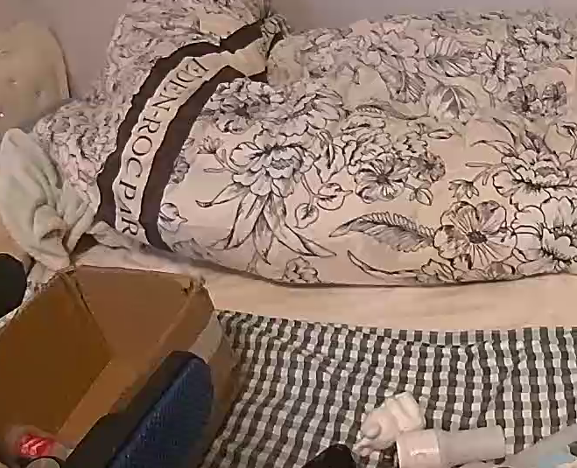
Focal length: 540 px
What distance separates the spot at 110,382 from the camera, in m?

About 0.658 meters.

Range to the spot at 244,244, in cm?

About 73.7 centimeters.

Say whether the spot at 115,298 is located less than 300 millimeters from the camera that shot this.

Nope.

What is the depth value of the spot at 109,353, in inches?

About 27.3 inches.

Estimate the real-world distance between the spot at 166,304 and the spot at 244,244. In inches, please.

About 7.1 inches.

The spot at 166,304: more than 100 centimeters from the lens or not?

Nope.

